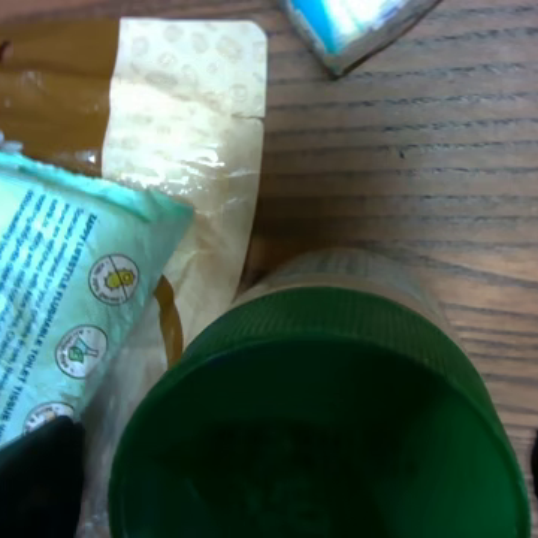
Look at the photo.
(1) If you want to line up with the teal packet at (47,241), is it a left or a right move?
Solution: Left.
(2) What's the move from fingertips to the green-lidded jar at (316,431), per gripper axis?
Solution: Left by 0.000 m, then up by 0.020 m, then back by 0.017 m.
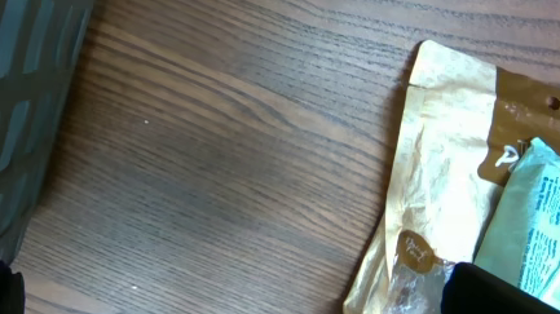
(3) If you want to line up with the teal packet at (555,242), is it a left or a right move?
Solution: Right.
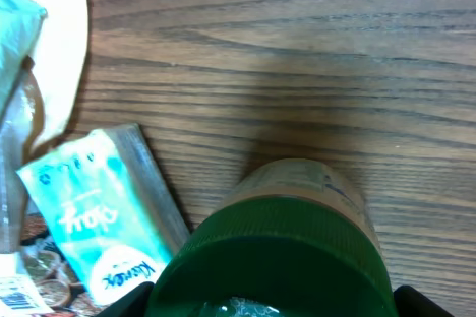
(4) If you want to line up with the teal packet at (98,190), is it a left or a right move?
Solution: Left.
